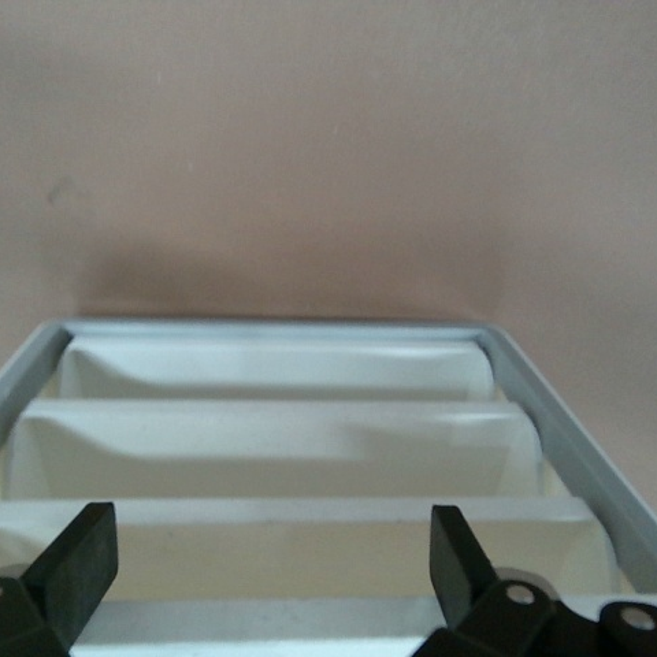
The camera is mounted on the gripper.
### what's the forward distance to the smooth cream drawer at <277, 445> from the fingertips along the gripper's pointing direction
0.105 metres

